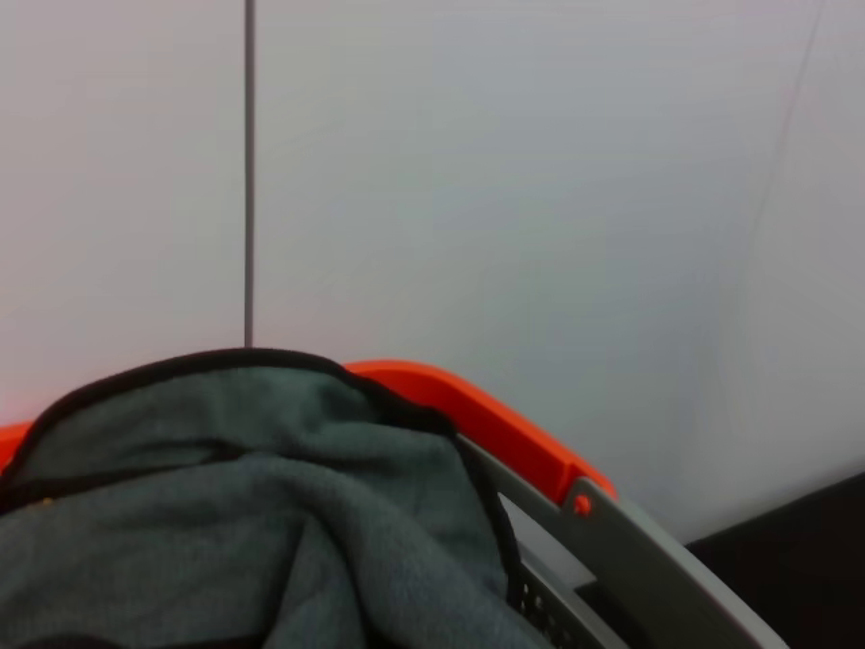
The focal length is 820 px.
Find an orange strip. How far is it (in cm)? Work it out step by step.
Position in the image: (472, 411)
Endpoints: (474, 441), (500, 401)
Span in pixels = sqrt((500 - 474)^2 + (441 - 401)^2) = 48 px
Actual span ≈ 2.4 cm
Distance = focal length * actual span / span in pixels = 820 * 2.4 / 48 = 41.0 cm
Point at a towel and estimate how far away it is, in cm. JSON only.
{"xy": [229, 526], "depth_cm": 31.3}
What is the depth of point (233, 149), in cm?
34.7
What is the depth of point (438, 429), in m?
0.409
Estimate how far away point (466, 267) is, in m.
0.437
